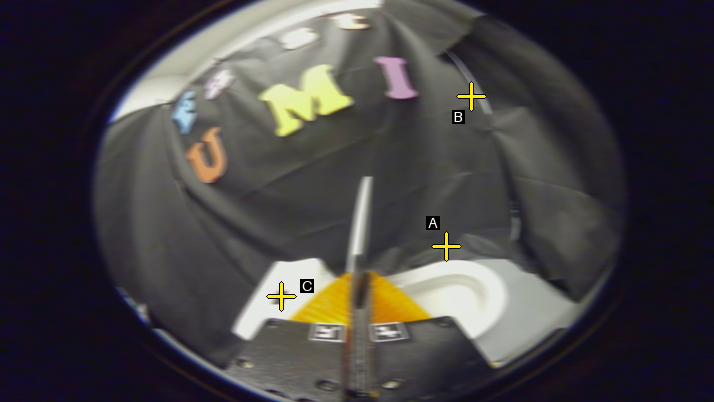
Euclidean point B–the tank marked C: 49 in
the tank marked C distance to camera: 15 in
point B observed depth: 25 in
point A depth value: 40 in
